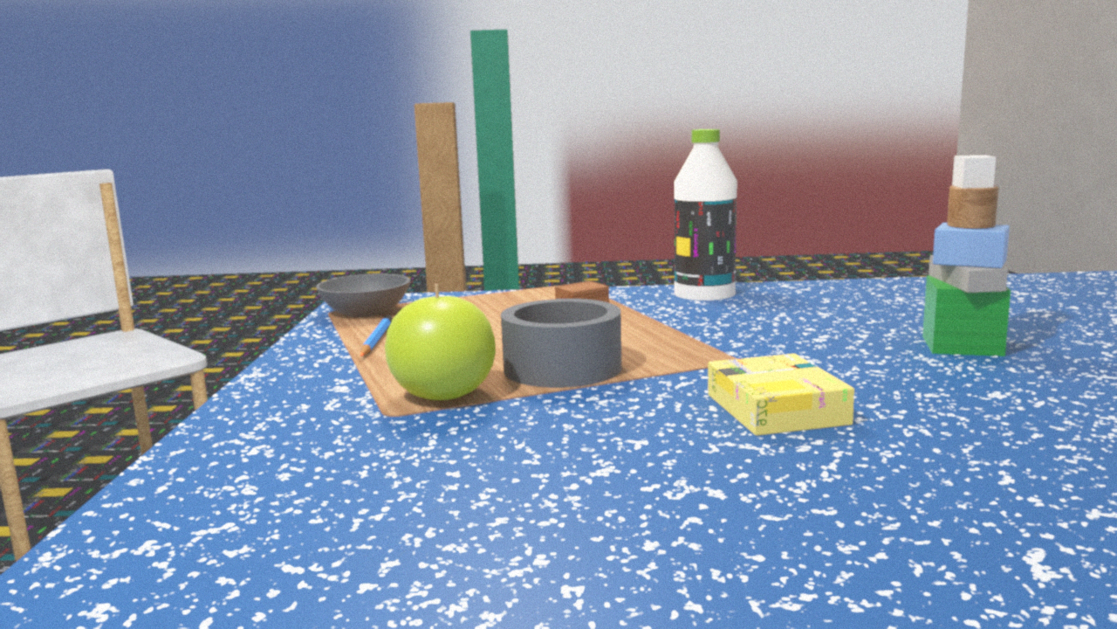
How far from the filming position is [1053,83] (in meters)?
4.242

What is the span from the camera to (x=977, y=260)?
70.3 centimetres

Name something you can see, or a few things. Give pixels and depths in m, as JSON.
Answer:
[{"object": "cylinder", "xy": [972, 207], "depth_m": 0.701}]

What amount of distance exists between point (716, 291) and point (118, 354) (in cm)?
151.6

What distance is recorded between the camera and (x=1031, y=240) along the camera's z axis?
4.485 meters

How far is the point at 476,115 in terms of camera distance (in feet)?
11.974

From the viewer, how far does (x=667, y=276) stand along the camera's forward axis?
4870mm

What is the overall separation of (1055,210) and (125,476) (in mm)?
4648

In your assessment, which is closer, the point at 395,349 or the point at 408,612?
the point at 408,612

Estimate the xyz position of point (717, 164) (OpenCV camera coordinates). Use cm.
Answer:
(16.9, -15.9, 92.2)

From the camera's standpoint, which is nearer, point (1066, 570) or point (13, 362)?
point (1066, 570)

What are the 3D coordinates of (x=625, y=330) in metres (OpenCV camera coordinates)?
(0.063, 0.015, 0.826)

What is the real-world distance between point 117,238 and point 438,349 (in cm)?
177.3

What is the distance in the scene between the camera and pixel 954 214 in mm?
712

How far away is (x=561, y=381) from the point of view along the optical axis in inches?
26.25

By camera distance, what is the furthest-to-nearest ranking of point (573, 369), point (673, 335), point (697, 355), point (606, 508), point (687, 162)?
1. point (687, 162)
2. point (673, 335)
3. point (697, 355)
4. point (573, 369)
5. point (606, 508)

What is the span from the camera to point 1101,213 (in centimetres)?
390.9

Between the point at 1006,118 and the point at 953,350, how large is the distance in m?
4.615
